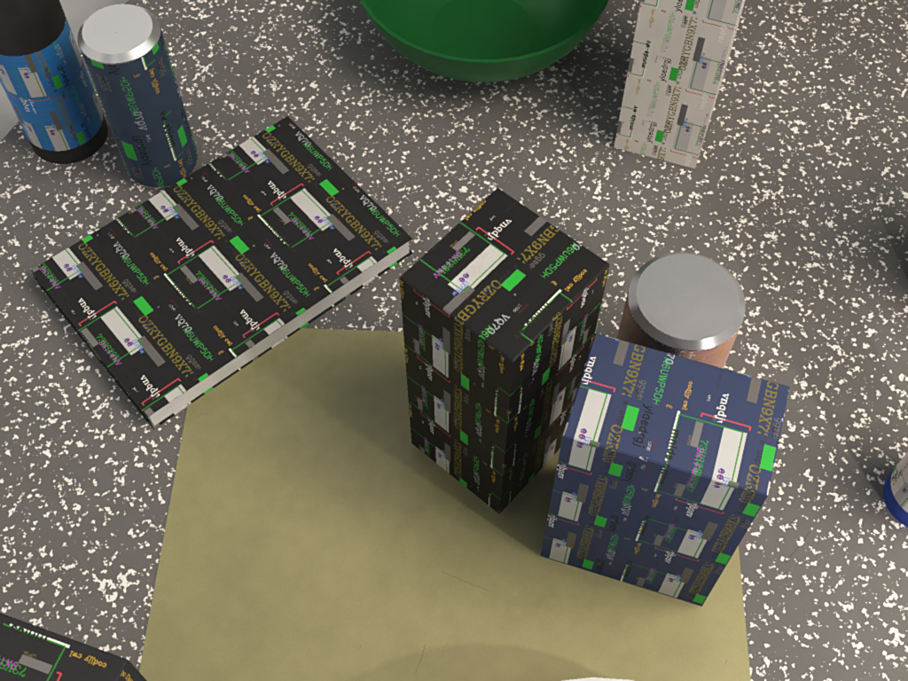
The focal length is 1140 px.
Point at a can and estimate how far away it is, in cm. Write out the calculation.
Location: (138, 94)
Endpoints: (104, 109), (176, 82)
Apparent span = √((176 - 104)² + (109 - 82)²) = 77 px
Actual span ≈ 5.1 cm
Distance = focal length · actual span / apparent span = 1140 · 5.1 / 77 = 75.5 cm
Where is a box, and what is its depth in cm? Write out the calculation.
Location: (661, 468)
Endpoints: (561, 445), (763, 501)
Apparent span = √((763 - 561)² + (501 - 445)²) = 210 px
Actual span ≈ 9.8 cm
Distance = focal length · actual span / apparent span = 1140 · 9.8 / 210 = 53.2 cm
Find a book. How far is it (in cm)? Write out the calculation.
Location: (221, 268)
Endpoints: (91, 350), (347, 176)
Apparent span = √((347 - 91)² + (350 - 176)²) = 310 px
Actual span ≈ 21.6 cm
Distance = focal length · actual span / apparent span = 1140 · 21.6 / 310 = 79.4 cm
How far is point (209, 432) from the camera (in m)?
0.731
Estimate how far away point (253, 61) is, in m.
0.899
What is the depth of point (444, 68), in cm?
82.7
